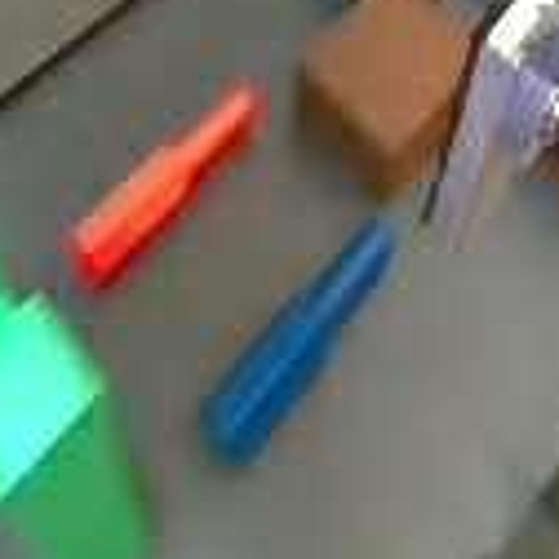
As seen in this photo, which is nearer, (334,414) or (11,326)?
(11,326)

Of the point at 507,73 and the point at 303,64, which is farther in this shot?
the point at 303,64

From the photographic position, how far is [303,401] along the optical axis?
285mm

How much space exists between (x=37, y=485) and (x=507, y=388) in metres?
0.191

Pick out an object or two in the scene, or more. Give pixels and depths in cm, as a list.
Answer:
- blue peg (295, 343): 27.2 cm
- red peg (161, 188): 30.4 cm

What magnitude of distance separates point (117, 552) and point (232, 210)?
12.9 centimetres

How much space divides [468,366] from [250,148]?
4.95 inches

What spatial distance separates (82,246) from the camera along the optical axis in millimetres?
287

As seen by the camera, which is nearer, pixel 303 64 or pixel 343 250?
pixel 343 250

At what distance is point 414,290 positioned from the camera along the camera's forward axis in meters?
0.307

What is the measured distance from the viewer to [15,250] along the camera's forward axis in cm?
31.1

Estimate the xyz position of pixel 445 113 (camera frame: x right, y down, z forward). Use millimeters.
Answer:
(77, -58, 322)

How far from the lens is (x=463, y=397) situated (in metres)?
0.288

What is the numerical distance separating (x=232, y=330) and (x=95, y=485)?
0.105 metres

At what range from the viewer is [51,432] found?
172 mm

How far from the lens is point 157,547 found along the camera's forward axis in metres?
0.261

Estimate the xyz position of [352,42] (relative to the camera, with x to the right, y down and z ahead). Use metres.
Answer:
(0.035, -0.084, 0.325)

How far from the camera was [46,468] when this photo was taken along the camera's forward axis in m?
0.175
